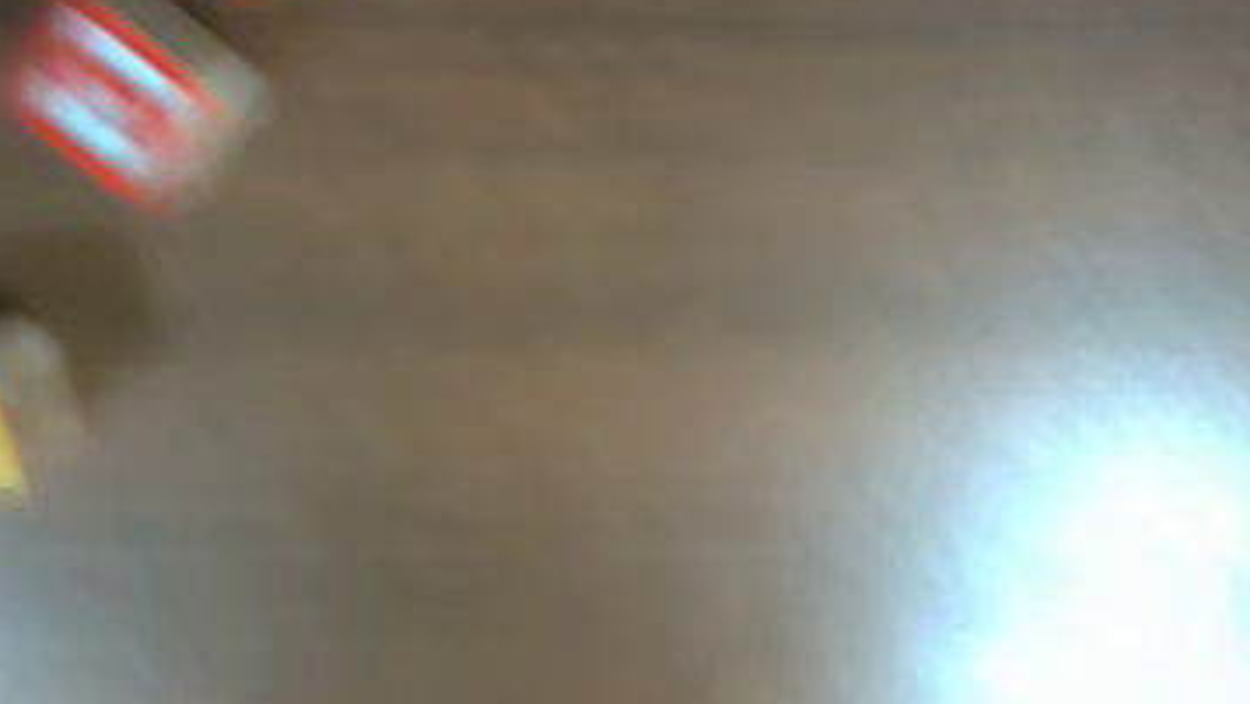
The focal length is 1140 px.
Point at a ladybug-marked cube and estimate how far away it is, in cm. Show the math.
Location: (138, 96)
Opposite edges: (72, 163), (184, 15)
Size in pixels = sqrt((184 - 72)^2 + (163 - 15)^2) = 186 px
True size ≈ 3.8 cm
Distance = focal length * true size / size in pixels = 1140 * 3.8 / 186 = 23.3 cm
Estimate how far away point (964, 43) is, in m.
0.254
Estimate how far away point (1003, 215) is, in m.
0.270
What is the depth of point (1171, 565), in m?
0.308
